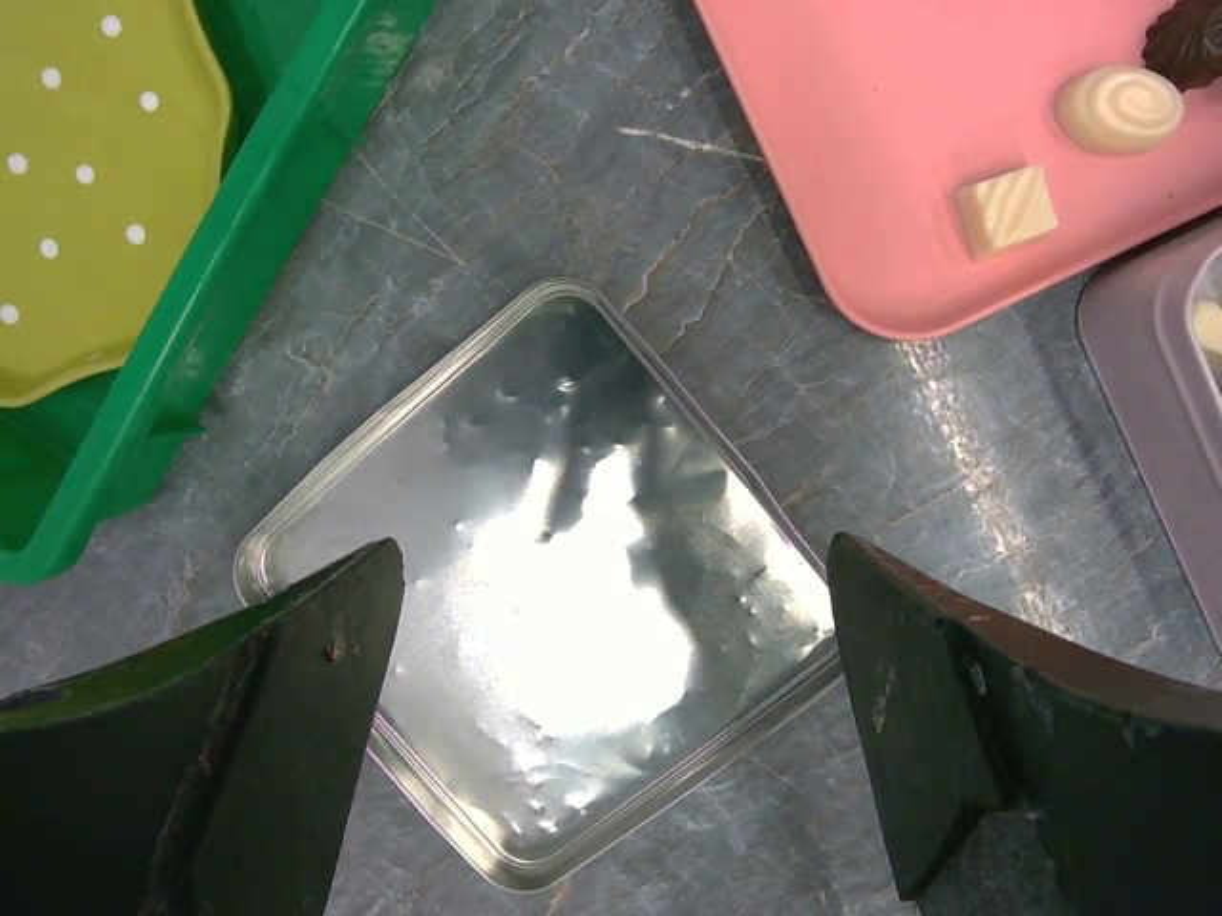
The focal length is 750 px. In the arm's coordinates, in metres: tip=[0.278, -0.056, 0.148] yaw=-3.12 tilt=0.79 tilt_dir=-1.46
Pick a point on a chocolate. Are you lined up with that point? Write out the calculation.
Chocolate: at (1180, 48)
Where the gripper would land if lowered vertically: (651, 477)
Offset right in the image: about 0.175 m
Offset up in the image: about 0.144 m
Image right, in the arm's axes = (cos(yaw), sin(yaw)) = (cos(-3.12), sin(-3.12)) = (-1.000, -0.022)
Image up, in the arm's axes = (-sin(yaw), cos(yaw)) = (0.022, -1.000)
Move = offset right * image right + offset up * image up = 0.175 * (-1.000, -0.022) + 0.144 * (0.022, -1.000) = (-0.172, -0.148) m
New position = tip + move = (0.278, -0.056) + (-0.172, -0.148) = (0.106, -0.204) m
Length of the move = sqrt((-0.172)^2 + (-0.148)^2) = 0.227 m
Lined up (within 0.02 m)? 0.227 >= 0.02, so no
